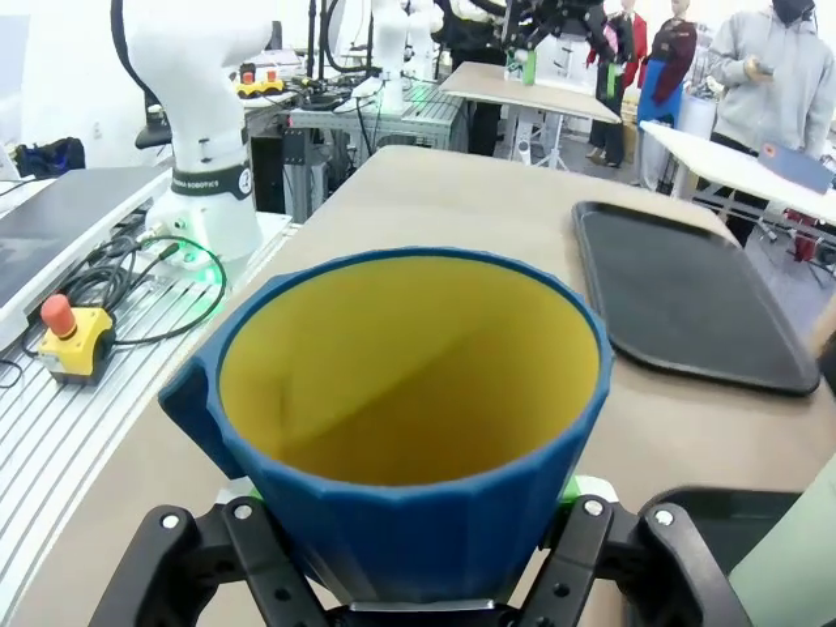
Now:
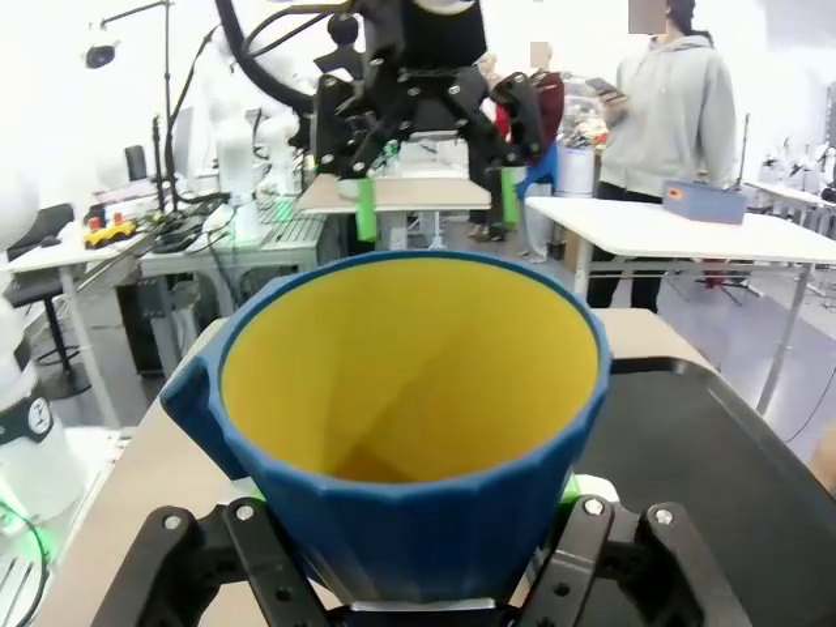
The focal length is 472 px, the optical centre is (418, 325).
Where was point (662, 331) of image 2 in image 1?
[716, 222]
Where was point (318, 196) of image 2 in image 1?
[460, 83]
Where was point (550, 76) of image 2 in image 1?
[685, 24]
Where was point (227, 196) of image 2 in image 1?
[379, 70]
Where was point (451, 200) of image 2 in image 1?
[577, 107]
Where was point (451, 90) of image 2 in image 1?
[585, 16]
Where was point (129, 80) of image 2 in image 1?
out of view
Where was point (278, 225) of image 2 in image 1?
[417, 104]
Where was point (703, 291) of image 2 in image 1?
[791, 265]
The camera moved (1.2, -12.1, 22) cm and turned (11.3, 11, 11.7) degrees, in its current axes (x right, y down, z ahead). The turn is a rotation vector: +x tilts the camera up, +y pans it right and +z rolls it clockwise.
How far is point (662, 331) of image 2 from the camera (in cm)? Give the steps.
Match in image 1: (716, 222)
Lens distortion: too large to triangulate
Depth ≈ 55.5 cm
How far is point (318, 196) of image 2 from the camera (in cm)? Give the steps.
Match in image 1: (460, 83)
Lens distortion: too large to triangulate
Depth ≈ 146.1 cm
